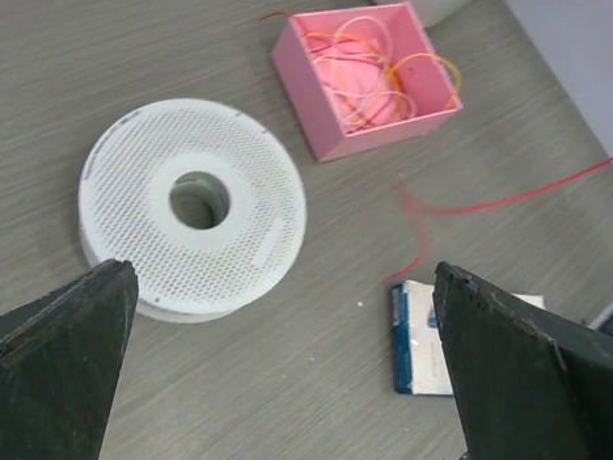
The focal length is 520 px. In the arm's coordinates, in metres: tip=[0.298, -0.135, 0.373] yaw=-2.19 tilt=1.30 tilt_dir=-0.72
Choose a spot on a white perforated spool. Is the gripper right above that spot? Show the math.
White perforated spool: pixel (198, 274)
Where the gripper would land: (151, 378)
Offset right in the image ≈ 0.022 m
Offset up in the image ≈ 0.077 m
Image right, in the arm's axes = (cos(yaw), sin(yaw)) = (cos(-2.19), sin(-2.19)) = (-0.580, -0.814)
Image up, in the arm's axes = (-sin(yaw), cos(yaw)) = (0.814, -0.580)
Move = offset right × image right + offset up × image up = 0.022 × (-0.580, -0.814) + 0.077 × (0.814, -0.580) = (0.050, -0.063) m
New position = tip + move = (0.298, -0.135) + (0.050, -0.063) = (0.348, -0.198) m
Length of the move = √(0.050² + (-0.063)²) = 0.080 m
Lined up (within 0.02 m)? 0.080 ≥ 0.02, so no
